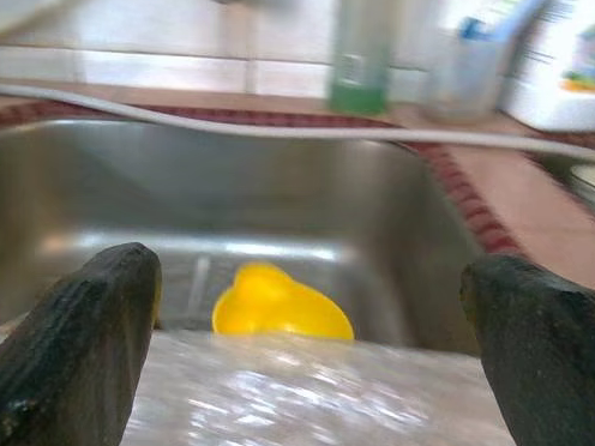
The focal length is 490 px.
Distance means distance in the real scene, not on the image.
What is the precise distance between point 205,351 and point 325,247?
0.37m

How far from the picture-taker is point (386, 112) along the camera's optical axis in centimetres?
50.9

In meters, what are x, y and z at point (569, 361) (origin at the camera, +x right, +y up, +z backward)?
(0.039, -0.020, -0.071)

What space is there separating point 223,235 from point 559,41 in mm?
371

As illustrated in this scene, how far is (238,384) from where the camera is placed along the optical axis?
13.9 centimetres

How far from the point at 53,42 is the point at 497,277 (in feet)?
1.79

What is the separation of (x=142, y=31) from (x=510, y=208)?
1.308ft

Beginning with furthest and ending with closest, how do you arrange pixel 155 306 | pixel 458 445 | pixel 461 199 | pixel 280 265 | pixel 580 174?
pixel 280 265, pixel 580 174, pixel 461 199, pixel 458 445, pixel 155 306

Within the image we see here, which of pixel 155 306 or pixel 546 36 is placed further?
pixel 546 36

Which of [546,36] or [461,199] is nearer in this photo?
[461,199]

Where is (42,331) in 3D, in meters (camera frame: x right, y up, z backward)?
(-0.035, -0.015, -0.062)

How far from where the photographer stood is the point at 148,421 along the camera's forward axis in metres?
0.13

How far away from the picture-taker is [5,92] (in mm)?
455

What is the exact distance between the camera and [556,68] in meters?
0.47

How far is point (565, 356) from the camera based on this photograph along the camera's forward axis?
2.81 inches

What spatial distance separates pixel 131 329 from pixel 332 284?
0.41m

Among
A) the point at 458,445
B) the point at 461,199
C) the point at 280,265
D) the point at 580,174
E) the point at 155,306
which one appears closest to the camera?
the point at 155,306

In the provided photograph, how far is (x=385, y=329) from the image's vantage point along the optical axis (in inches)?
16.87

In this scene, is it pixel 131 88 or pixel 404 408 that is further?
pixel 131 88

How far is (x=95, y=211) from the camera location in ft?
1.60

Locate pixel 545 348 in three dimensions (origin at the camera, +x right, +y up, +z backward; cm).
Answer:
(3.8, -1.9, -7.6)

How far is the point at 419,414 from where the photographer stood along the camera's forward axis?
138 mm

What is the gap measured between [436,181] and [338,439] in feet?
1.00
